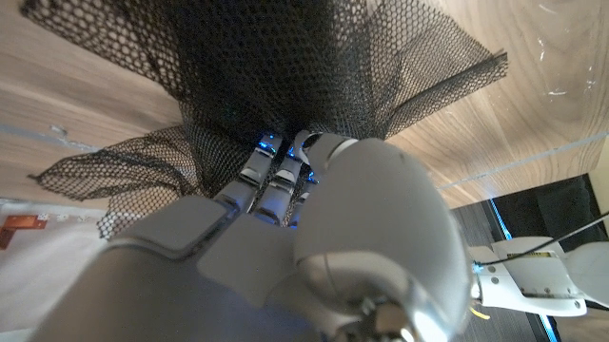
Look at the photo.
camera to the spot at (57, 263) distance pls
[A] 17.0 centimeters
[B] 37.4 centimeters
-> [B]
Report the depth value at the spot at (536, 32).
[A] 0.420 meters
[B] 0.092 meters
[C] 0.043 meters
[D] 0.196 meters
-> [D]
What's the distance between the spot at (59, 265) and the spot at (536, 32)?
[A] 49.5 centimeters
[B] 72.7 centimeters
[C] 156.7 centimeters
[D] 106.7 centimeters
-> [B]
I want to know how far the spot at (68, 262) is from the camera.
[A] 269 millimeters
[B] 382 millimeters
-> [B]
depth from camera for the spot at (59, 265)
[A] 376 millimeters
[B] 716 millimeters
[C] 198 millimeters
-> [A]
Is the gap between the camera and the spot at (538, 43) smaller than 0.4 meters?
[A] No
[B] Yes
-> [B]
